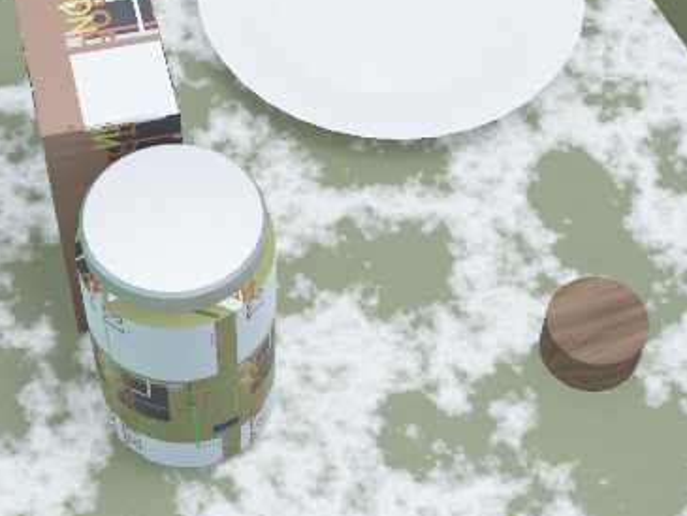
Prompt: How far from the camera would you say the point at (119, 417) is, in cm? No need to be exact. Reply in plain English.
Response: In camera coordinates, the point at (119, 417) has a depth of 77 centimetres.

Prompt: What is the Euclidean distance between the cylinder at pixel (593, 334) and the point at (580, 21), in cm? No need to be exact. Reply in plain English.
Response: The actual distance between the cylinder at pixel (593, 334) and the point at (580, 21) is close to 20 centimetres.

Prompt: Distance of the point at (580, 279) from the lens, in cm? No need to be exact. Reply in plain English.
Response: The point at (580, 279) has a depth from the camera of 83 centimetres.

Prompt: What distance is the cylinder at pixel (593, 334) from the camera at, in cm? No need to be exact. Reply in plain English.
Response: Relative to the camera, the cylinder at pixel (593, 334) sits at a depth of 81 centimetres.

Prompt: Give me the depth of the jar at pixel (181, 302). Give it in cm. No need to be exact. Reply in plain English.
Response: Along the camera's viewing axis, the jar at pixel (181, 302) is 67 centimetres out.

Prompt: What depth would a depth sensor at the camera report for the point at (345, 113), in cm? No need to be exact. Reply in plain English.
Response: The point at (345, 113) is at a depth of 90 centimetres.

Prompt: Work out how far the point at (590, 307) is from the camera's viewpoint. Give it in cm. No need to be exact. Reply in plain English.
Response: In this image, the depth of the point at (590, 307) is roughly 82 centimetres.

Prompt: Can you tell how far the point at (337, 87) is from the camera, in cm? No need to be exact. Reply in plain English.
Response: Seen from the camera, the point at (337, 87) lies at a depth of 92 centimetres.

